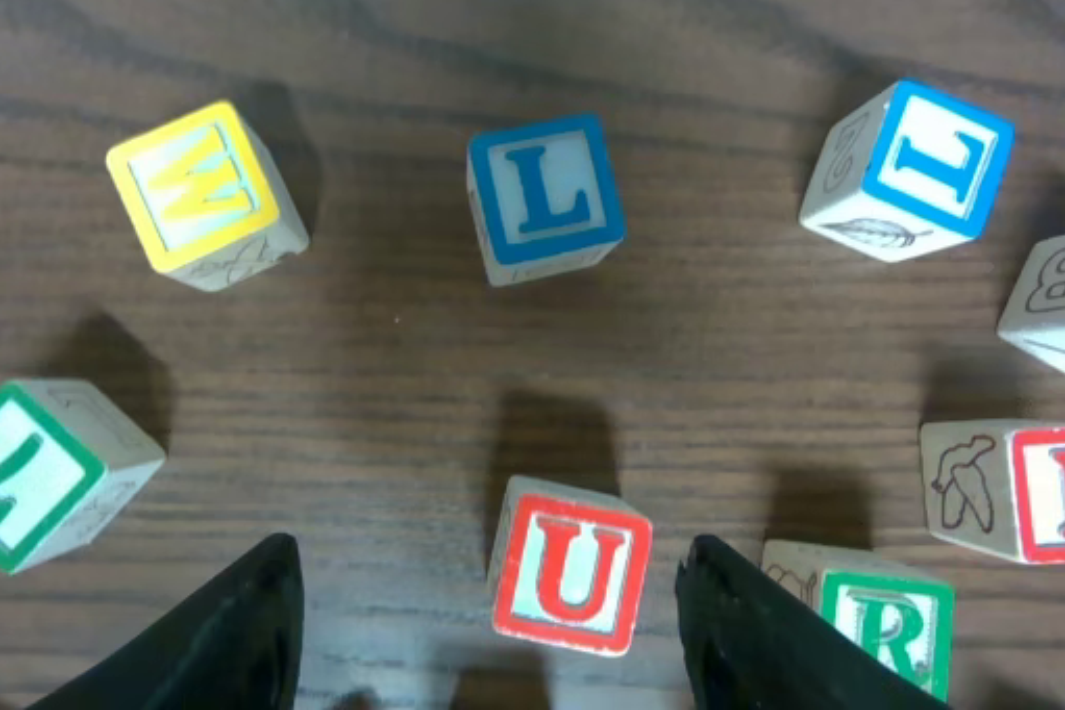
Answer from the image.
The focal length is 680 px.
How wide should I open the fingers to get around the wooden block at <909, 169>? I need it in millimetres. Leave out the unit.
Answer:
41
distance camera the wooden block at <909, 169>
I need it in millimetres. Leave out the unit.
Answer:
154
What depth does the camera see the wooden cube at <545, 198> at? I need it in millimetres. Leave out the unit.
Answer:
150
